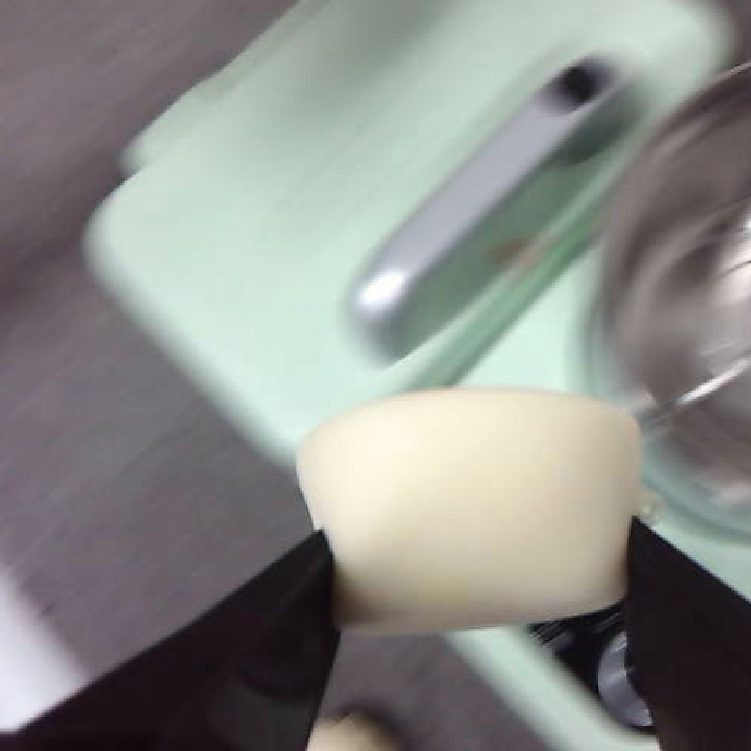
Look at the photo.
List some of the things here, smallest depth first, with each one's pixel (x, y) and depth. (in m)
1. small beige object: [459, 507], 0.111 m
2. black and silver object: [488, 213], 0.250 m
3. black and silver object: [592, 648], 0.271 m

